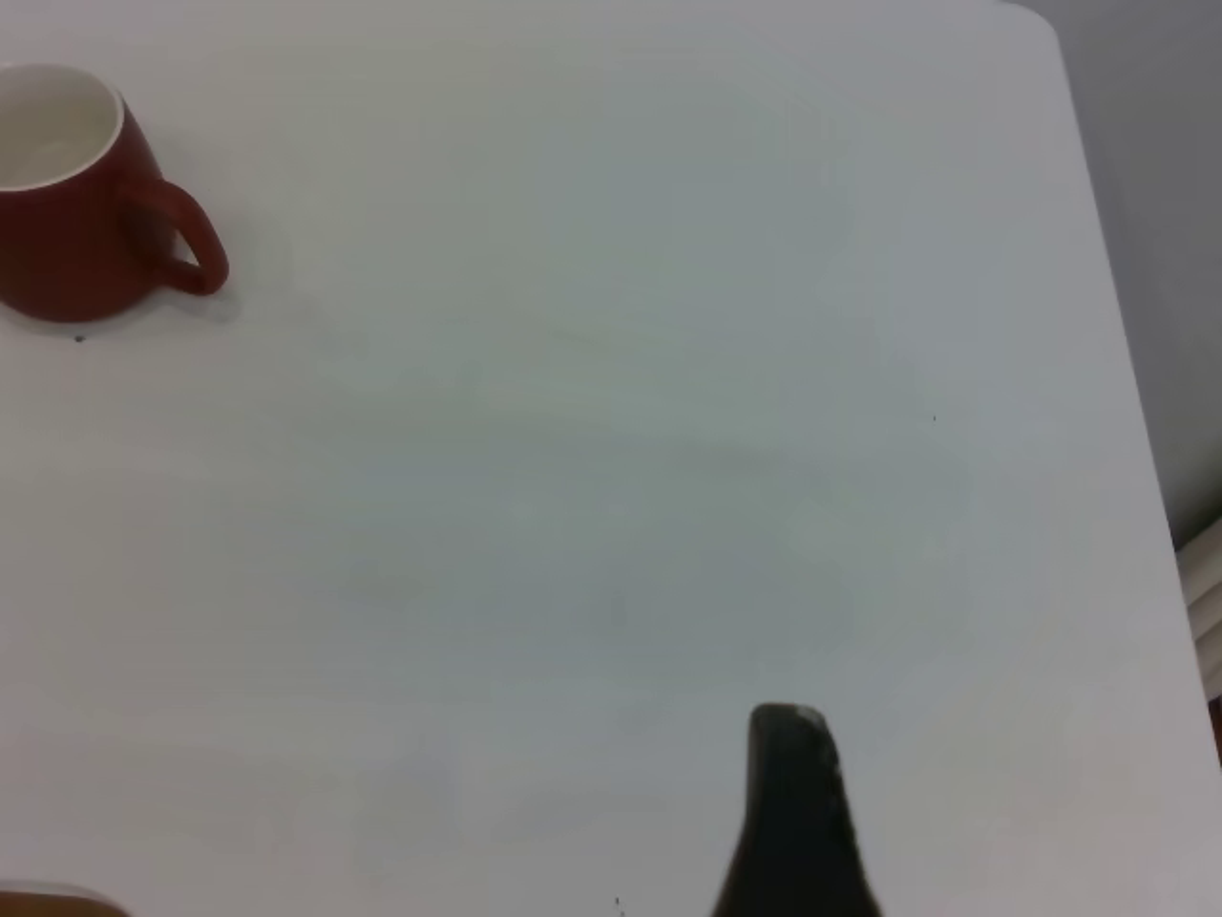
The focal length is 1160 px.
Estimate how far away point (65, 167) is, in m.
0.532
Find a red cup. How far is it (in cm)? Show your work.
Pixel: (90, 218)
Endpoints: (113, 90), (113, 314)
Span in pixels = 314 − 90 = 224 px
Physical span ≈ 10.2 cm
Depth = focal length × physical span / span in pixels = 1160 × 10.2 / 224 = 52.8 cm
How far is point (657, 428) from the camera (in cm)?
55.3
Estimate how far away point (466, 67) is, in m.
0.657
